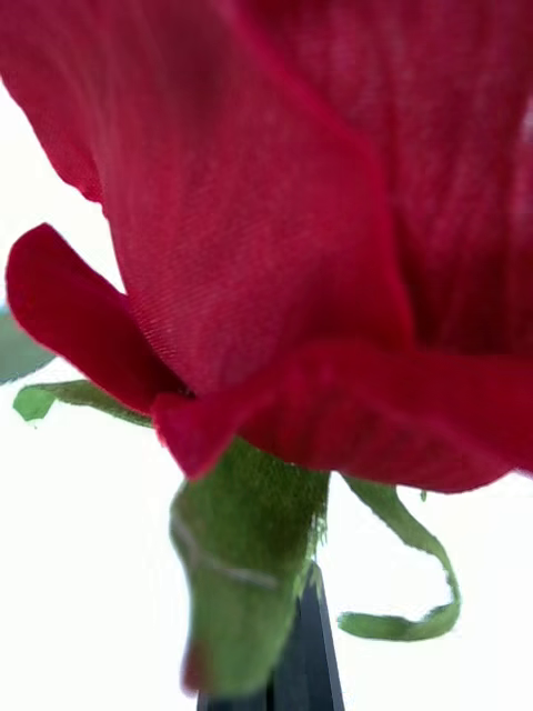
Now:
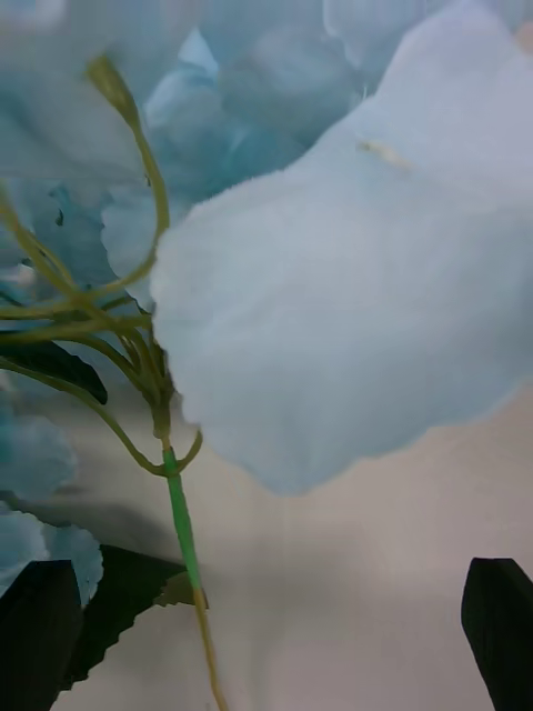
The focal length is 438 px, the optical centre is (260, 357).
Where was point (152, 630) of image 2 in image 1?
out of view
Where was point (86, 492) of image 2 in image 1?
out of view
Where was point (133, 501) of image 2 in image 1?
out of view
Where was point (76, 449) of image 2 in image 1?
out of view
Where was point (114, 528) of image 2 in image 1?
out of view
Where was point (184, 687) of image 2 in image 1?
out of view
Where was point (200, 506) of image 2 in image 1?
out of view
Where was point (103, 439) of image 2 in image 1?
out of view
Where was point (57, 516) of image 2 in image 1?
out of view
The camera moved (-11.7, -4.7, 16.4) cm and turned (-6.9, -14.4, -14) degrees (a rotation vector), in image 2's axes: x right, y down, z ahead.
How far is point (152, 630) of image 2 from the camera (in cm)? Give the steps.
In image 1: out of view, so can't triangulate
Estimated depth ≈ 17.3 cm
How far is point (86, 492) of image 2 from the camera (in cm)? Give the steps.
In image 1: out of view, so can't triangulate
Estimated depth ≈ 16.7 cm
